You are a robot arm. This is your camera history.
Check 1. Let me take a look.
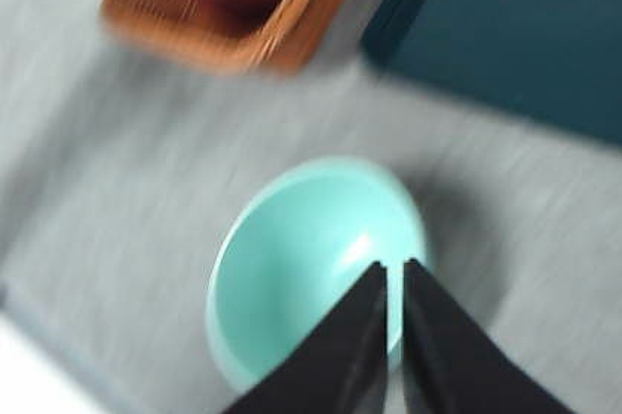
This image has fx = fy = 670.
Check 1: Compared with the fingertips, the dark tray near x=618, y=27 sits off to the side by 128 millimeters to the right.
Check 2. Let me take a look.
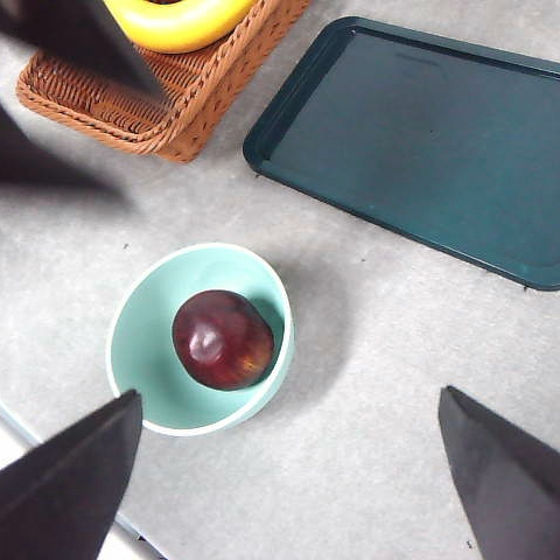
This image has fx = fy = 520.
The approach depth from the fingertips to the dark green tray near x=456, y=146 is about 278 millimeters.
